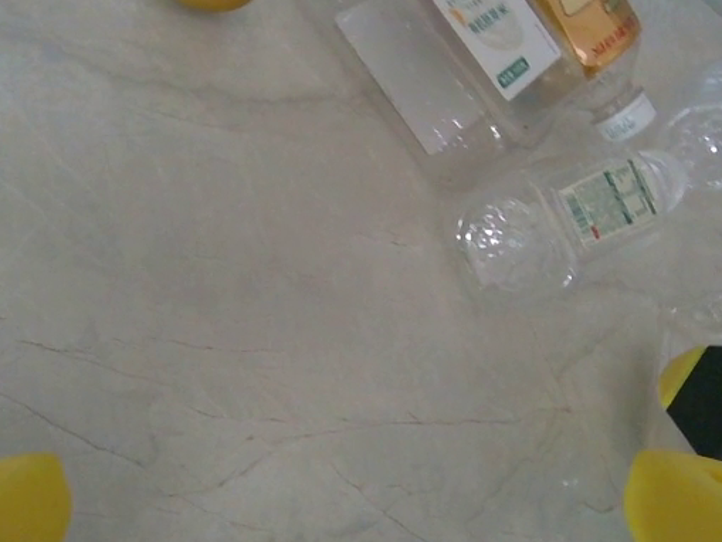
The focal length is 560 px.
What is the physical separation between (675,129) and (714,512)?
324 millimetres

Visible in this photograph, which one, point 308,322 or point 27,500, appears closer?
point 27,500

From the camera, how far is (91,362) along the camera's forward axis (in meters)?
0.178

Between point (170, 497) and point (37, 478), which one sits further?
point (170, 497)

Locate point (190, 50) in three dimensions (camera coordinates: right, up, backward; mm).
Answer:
(-71, 91, -228)

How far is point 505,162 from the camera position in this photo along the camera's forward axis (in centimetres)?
25.5

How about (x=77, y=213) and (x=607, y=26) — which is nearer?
(x=77, y=213)

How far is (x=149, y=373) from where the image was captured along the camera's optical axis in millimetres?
187

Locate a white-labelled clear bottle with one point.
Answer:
(441, 36)

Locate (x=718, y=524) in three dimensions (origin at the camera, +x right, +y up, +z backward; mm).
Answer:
(47, -33, -74)

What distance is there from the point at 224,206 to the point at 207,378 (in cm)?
6.7

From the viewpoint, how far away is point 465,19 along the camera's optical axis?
24.6 centimetres

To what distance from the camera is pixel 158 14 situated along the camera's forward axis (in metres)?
0.224

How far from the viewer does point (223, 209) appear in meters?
0.217

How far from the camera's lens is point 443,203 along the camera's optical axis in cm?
28.1

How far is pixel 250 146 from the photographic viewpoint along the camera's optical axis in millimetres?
231

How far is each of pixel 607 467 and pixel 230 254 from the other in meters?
0.224

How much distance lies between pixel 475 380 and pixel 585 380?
0.078 m

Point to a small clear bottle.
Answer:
[562, 212]
